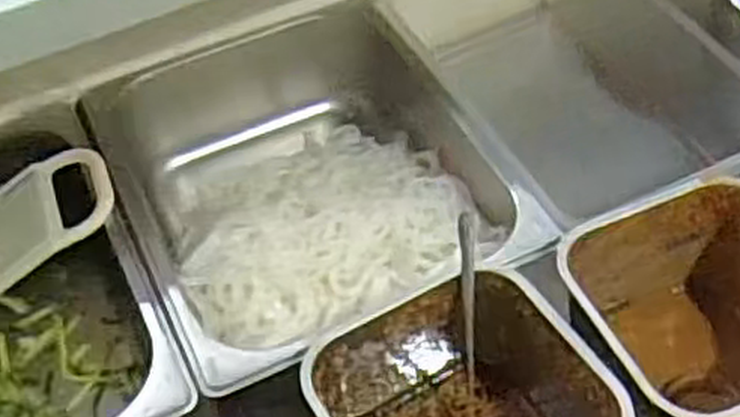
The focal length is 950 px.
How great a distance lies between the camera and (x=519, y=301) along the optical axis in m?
0.610

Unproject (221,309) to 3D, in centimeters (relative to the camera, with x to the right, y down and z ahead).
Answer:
(-10.4, 7.1, 67.1)

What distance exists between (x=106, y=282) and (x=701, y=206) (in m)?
0.466

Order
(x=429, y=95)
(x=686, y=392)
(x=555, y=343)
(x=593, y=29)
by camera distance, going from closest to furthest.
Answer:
(x=555, y=343), (x=686, y=392), (x=429, y=95), (x=593, y=29)

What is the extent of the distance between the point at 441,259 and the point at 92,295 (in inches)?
11.28

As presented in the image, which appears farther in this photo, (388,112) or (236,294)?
(388,112)

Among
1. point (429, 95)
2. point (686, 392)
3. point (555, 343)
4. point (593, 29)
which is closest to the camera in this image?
point (555, 343)

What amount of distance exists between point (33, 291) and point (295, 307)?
0.238 metres

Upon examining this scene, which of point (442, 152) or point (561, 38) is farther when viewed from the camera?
point (561, 38)

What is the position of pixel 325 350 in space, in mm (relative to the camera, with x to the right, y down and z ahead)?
(-27, 87, 590)

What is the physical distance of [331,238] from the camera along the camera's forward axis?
2.283 ft

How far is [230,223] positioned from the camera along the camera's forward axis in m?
0.703

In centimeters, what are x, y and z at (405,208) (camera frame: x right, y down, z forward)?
(2.7, 0.0, 71.6)

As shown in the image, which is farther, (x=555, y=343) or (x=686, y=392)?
(x=686, y=392)

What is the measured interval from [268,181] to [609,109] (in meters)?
0.332

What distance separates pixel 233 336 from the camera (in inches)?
26.24

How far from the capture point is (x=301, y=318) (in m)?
0.671

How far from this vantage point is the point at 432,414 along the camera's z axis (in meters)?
0.656

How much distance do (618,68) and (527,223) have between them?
29.4cm

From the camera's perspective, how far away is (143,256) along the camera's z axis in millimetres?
656

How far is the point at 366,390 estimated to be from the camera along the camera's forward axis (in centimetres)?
63.0

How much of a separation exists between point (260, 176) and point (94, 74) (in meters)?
0.163

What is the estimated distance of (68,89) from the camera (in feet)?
2.572
